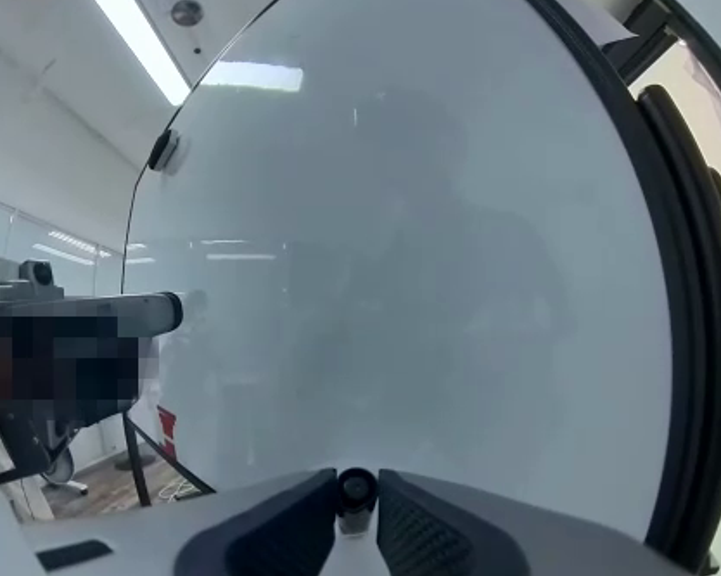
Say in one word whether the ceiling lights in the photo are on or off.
On
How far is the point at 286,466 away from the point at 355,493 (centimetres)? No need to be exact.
15 centimetres
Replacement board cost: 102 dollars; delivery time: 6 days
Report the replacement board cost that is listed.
102 dollars
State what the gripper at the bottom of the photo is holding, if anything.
The gripper is holding a small, round-ended black object, seen end-on between its fingertips.
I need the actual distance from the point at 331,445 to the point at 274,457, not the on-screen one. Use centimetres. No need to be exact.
8 centimetres
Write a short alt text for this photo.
A robot gripper faces a glossy whiteboard in a brightly lit indoor room.
